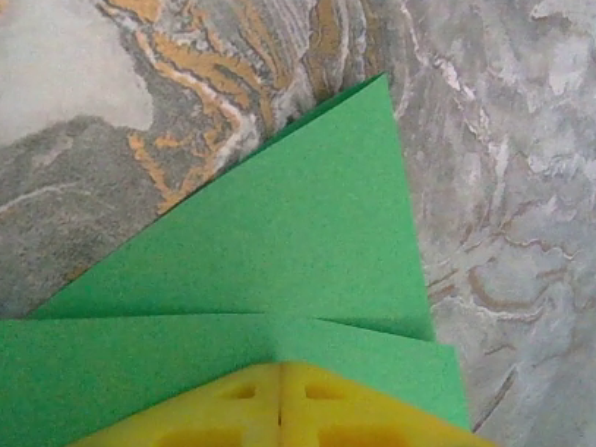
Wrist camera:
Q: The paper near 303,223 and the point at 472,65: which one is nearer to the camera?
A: The paper near 303,223.
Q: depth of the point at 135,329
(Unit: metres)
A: About 0.069 m.
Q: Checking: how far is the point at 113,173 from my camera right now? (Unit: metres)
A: About 0.067 m.
